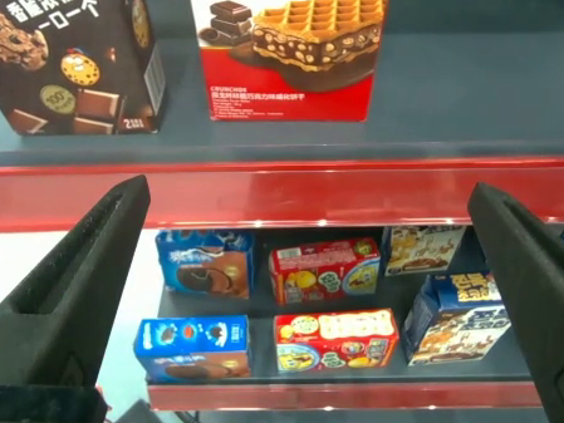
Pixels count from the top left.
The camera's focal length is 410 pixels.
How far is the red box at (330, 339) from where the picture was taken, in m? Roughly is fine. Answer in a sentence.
Measured from the camera, the red box at (330, 339) is 0.48 m away.
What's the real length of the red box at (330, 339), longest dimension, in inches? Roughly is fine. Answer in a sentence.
Along its longest axis, the red box at (330, 339) measures 6 in.
